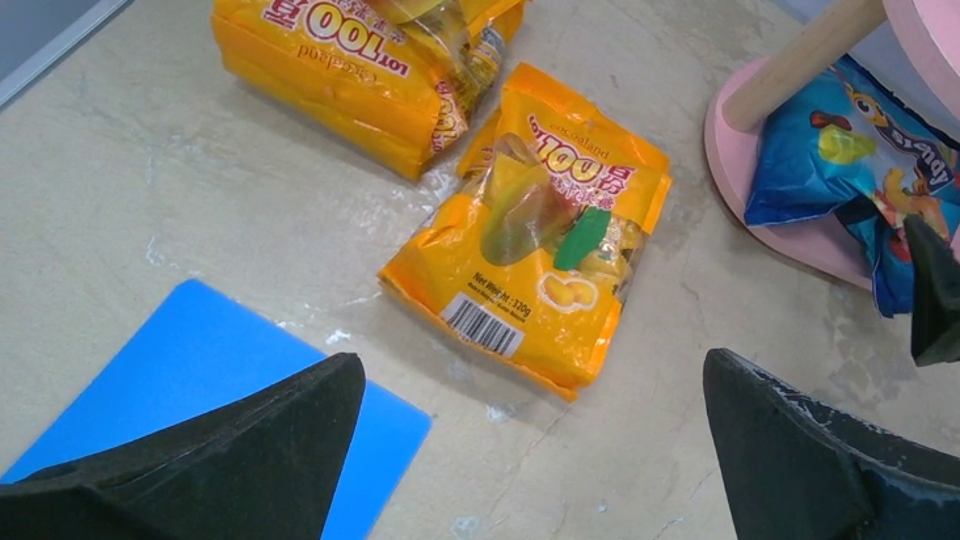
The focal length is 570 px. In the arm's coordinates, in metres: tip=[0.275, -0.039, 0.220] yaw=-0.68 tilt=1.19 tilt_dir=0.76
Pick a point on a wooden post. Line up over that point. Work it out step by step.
Wooden post: at (854, 16)
Spot straight below the gripper: (434, 418)
Error right in the picture ≈ 0.199 m
Error up in the picture ≈ 0.218 m
Picture right, in the arm's axes = (cos(yaw), sin(yaw)) = (cos(-0.68), sin(-0.68)) = (0.778, -0.629)
Picture up, in the arm's axes = (-sin(yaw), cos(yaw)) = (0.629, 0.778)
Move = error right × picture right + error up × picture up = 0.199 × (0.778, -0.629) + 0.218 × (0.629, 0.778) = (0.292, 0.044) m
Goal = tip + move = (0.275, -0.039) + (0.292, 0.044) = (0.567, 0.005) m
Length of the move = √(0.292² + 0.044²) = 0.295 m
Lined up already (within 0.02 m)? 0.295 ≥ 0.02, so no
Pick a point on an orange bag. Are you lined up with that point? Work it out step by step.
Orange bag: at (514, 268)
Spot straight below the gripper: (434, 418)
Error right in the picture ≈ 0.029 m
Error up in the picture ≈ 0.077 m
Picture right, in the arm's axes = (cos(yaw), sin(yaw)) = (cos(-0.68), sin(-0.68)) = (0.778, -0.629)
Picture up, in the arm's axes = (-sin(yaw), cos(yaw)) = (0.629, 0.778)
Move = error right × picture right + error up × picture up = 0.029 × (0.778, -0.629) + 0.077 × (0.629, 0.778) = (0.071, 0.042) m
Goal = tip + move = (0.275, -0.039) + (0.071, 0.042) = (0.346, 0.003) m
Length of the move = √(0.071² + 0.042²) = 0.082 m
Lined up (within 0.02 m)? 0.082 ≥ 0.02, so no
